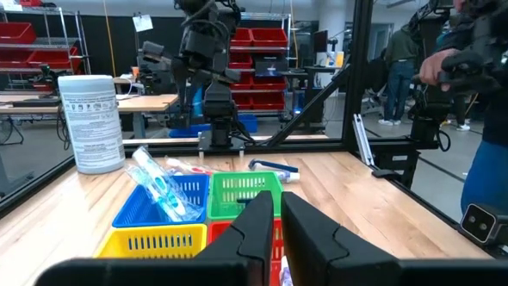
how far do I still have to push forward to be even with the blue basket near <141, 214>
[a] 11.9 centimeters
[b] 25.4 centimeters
b
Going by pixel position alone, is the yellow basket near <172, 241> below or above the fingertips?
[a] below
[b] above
a
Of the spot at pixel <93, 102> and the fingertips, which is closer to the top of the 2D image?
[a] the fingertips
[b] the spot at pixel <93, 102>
b
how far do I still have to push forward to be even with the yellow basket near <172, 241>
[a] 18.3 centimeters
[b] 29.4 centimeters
a
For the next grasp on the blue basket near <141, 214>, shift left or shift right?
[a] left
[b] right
a
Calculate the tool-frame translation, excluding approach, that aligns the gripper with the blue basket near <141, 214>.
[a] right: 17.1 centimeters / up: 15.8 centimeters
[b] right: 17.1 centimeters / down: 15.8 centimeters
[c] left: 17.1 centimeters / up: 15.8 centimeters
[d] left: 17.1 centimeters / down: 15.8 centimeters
d
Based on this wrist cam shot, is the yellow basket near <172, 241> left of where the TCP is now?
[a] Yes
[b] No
a
